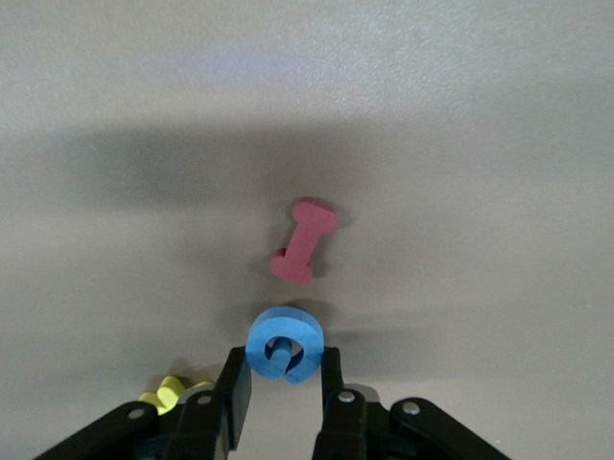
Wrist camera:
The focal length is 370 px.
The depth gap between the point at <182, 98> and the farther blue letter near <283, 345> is 22 millimeters.
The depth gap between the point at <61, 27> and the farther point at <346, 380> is 44 millimeters.
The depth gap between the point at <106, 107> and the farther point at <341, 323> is 26 millimeters.
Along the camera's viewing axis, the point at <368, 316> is 155 millimeters out.
